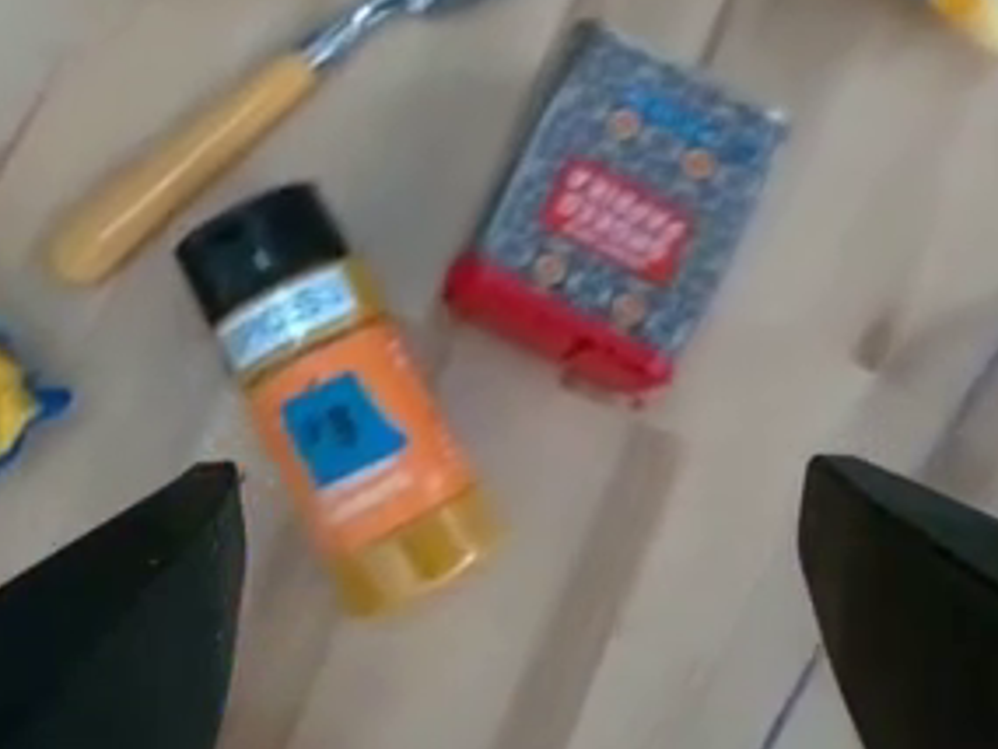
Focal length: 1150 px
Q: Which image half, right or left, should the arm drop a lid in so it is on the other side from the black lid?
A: Right.
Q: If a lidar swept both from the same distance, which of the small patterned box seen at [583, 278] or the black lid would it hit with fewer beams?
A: The black lid.
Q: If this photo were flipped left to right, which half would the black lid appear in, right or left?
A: Right.
